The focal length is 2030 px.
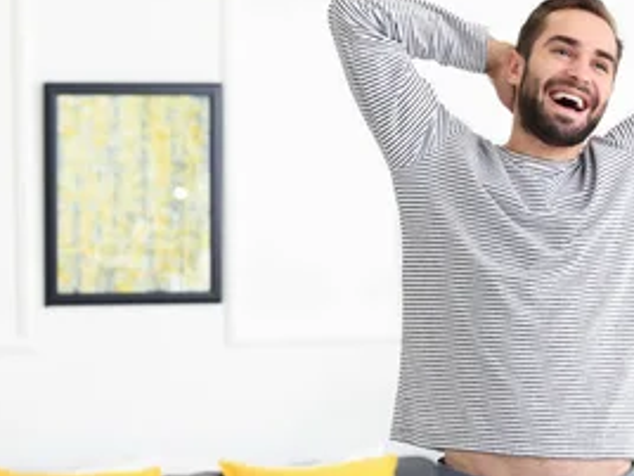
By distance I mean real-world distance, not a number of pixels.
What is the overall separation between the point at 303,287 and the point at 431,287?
2.96 m

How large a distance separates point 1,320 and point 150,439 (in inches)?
20.3

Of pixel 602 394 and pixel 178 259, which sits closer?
pixel 602 394

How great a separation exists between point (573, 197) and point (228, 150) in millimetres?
2953

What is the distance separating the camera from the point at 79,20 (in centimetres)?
553

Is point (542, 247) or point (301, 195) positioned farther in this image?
point (301, 195)

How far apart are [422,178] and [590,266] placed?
270mm

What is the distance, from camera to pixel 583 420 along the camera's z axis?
104 inches

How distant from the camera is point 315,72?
18.7 feet

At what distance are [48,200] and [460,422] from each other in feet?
9.92

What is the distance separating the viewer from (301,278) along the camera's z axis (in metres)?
5.69

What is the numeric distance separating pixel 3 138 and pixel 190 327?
72 cm

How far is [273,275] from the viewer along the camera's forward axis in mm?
5669

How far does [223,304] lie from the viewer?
18.5 ft

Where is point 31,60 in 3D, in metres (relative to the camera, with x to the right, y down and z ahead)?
(-0.77, -0.48, 5.51)

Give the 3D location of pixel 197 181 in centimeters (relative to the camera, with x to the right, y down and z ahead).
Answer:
(-33, -16, 562)

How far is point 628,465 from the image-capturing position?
271 centimetres

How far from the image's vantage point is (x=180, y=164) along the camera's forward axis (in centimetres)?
560

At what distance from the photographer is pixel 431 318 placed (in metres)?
2.72

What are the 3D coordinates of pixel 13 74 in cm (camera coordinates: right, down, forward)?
(-81, -44, 550)

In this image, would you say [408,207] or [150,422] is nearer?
[408,207]
